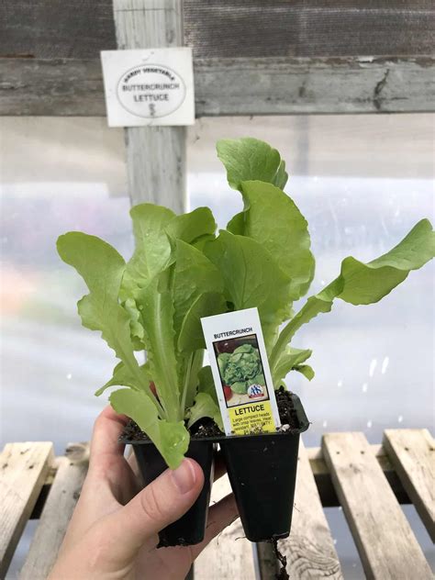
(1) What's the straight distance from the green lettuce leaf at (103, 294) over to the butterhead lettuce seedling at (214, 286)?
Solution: The green lettuce leaf at (103, 294) and the butterhead lettuce seedling at (214, 286) sit about 3.1 inches from each other.
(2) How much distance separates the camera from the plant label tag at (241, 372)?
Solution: Relative to the camera, the plant label tag at (241, 372) sits at a depth of 22.7 inches.
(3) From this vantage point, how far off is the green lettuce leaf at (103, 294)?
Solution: Looking through the camera, the green lettuce leaf at (103, 294) is about 22.7 inches away.
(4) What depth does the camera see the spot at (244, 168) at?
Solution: The distance from the camera to the spot at (244, 168) is 23.8 inches.
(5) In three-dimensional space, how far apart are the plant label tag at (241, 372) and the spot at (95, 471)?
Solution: The plant label tag at (241, 372) and the spot at (95, 471) sit about 6.4 inches from each other.
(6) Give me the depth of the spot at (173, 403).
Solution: Measured from the camera, the spot at (173, 403) is 24.1 inches away.
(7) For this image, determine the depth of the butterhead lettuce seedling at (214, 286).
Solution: The range from the camera to the butterhead lettuce seedling at (214, 286) is 22.7 inches.
